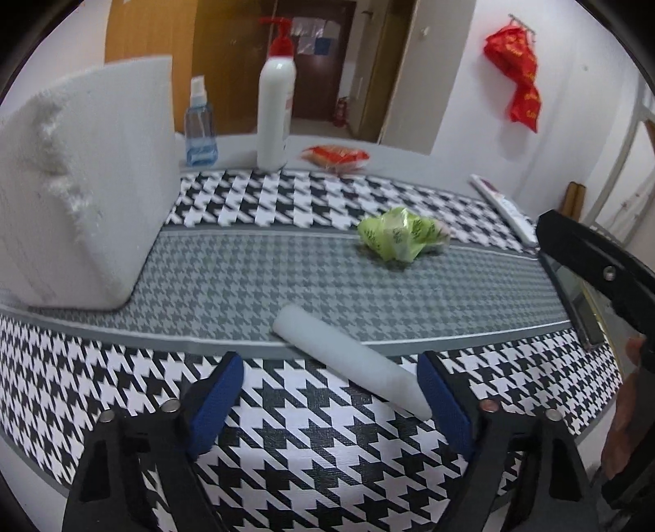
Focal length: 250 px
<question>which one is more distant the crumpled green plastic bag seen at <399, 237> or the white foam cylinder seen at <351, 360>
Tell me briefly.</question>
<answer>Probably the crumpled green plastic bag.</answer>
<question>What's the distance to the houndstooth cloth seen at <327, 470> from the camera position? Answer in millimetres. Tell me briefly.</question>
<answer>Maybe 104 millimetres.</answer>
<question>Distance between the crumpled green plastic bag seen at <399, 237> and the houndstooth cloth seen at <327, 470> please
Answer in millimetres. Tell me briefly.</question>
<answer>About 163 millimetres apart.</answer>
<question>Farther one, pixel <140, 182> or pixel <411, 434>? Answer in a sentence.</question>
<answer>It's pixel <140, 182>.</answer>
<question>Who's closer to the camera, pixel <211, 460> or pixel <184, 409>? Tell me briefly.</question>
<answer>Should be pixel <184, 409>.</answer>
